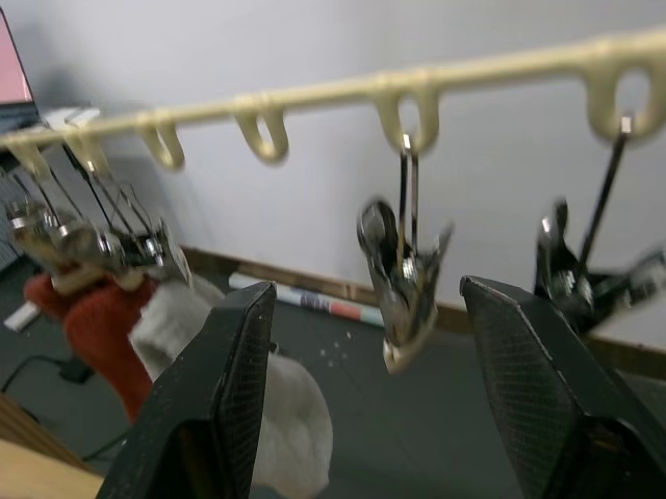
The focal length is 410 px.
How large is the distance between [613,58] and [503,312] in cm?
7.3

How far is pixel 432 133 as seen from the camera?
14.6 centimetres

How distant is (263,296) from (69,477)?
313mm

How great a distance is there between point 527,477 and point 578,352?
1.06 inches

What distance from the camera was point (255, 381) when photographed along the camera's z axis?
82 millimetres

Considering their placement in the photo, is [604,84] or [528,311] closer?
[528,311]

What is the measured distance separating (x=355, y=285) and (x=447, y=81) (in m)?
1.04

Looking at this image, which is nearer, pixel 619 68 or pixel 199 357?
pixel 199 357

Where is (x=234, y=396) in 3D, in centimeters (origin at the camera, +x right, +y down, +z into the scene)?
(-1.7, 2.5, 6.8)

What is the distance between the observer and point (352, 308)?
112.0 cm

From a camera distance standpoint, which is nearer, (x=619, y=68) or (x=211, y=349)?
(x=211, y=349)

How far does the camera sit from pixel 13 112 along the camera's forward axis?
0.97m

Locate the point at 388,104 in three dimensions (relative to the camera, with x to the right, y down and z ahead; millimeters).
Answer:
(17, -47, 132)

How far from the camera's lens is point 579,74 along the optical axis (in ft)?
0.35

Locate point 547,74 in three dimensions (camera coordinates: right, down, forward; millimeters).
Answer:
(58, -47, 109)

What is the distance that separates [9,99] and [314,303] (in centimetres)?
91.7

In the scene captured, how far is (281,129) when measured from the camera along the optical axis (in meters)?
0.16

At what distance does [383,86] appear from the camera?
0.413 ft

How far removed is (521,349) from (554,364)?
0.035 feet

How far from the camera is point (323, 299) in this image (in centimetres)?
116.9

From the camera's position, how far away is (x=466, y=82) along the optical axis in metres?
0.12
